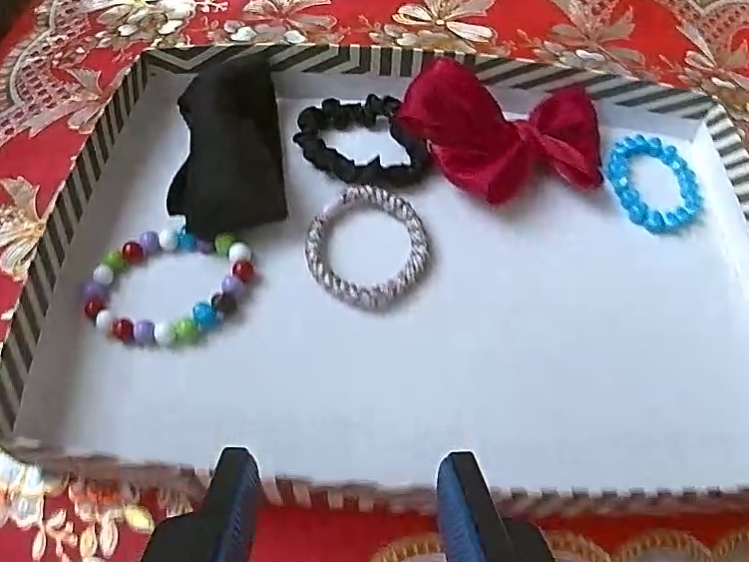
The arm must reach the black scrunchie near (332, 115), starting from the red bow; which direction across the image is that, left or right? left
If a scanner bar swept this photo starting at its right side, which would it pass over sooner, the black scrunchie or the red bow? the red bow
